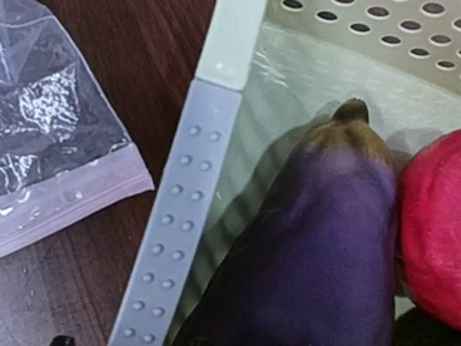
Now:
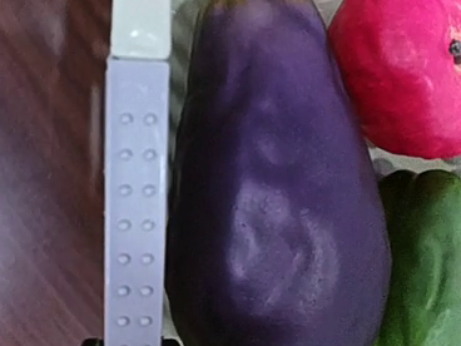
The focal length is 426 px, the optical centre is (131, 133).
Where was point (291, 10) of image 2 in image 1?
moved
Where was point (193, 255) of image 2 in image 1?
on the gripper
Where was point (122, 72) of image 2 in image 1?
moved
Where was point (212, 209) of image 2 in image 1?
on the gripper
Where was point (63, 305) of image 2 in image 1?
out of view
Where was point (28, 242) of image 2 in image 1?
out of view
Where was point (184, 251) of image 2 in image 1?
on the gripper
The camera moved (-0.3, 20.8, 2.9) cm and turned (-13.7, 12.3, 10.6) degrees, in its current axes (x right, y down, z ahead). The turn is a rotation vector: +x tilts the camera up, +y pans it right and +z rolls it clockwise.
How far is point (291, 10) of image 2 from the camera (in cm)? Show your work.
Match in image 1: it moved, so can't triangulate
Depth ≈ 10.5 cm
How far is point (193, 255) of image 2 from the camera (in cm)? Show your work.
Match in image 1: it moves with the camera, so can't triangulate
Depth ≈ 9.9 cm
